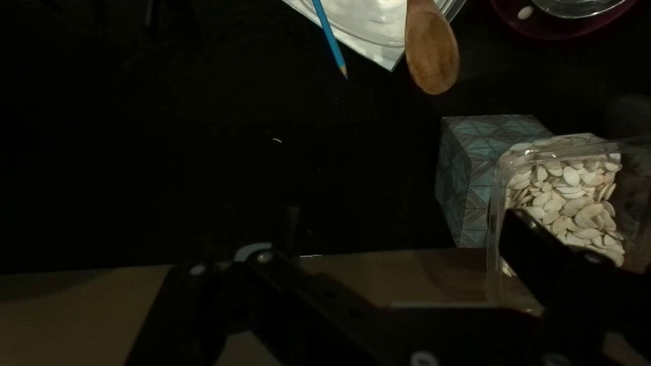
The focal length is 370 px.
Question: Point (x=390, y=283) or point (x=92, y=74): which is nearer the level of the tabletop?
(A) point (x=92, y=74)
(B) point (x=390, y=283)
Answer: A

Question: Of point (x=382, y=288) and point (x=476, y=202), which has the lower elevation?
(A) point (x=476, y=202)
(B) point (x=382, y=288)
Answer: B

